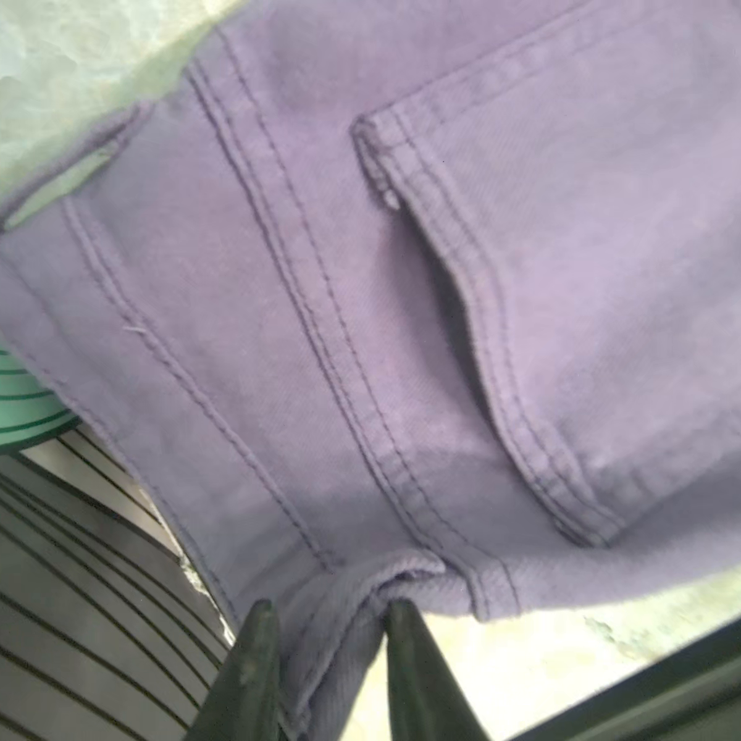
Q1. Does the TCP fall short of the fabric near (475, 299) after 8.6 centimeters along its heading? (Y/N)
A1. N.

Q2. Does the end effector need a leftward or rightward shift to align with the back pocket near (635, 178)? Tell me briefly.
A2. Right!

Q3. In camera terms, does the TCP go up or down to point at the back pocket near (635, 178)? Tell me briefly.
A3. Move up in the image.

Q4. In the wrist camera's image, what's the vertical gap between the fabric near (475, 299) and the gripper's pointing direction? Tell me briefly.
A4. Looks like 5.7 centimeters up.

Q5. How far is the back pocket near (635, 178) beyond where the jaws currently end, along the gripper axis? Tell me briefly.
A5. About 5.3 centimeters along the axis.

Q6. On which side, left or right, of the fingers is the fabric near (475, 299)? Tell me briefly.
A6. From what I can see, right.

